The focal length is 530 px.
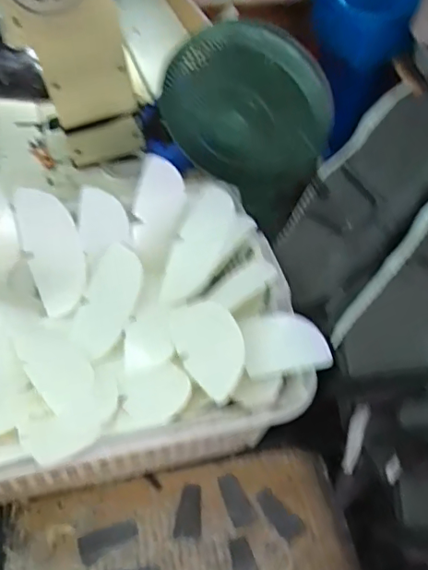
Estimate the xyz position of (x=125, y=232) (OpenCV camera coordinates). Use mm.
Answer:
(-113, -67, 676)

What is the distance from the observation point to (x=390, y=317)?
47.3cm

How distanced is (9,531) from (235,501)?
22.7 centimetres

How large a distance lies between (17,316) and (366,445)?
1.414 ft

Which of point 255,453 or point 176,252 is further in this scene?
point 176,252

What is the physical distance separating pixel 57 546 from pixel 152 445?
0.165m

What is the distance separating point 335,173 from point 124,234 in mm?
272

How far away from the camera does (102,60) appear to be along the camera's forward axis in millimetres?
794

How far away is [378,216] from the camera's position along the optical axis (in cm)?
54.2

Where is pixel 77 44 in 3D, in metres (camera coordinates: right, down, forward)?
(-0.190, -0.334, 0.724)

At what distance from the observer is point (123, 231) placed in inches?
26.53

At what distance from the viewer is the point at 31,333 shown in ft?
2.096

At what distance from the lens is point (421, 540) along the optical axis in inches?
16.33

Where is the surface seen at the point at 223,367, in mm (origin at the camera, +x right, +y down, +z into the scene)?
(11, 98, 631)

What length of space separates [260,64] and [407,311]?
0.363 m

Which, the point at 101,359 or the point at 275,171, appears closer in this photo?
the point at 101,359

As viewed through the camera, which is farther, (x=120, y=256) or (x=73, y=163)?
(x=73, y=163)

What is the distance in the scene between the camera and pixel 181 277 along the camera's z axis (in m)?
0.642

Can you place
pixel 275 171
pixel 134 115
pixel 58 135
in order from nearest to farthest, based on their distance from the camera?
pixel 275 171
pixel 134 115
pixel 58 135

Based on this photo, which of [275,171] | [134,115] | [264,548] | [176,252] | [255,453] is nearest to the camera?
[264,548]

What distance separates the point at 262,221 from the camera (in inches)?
31.86

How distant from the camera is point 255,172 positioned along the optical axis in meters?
0.750

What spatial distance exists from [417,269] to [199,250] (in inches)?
10.75
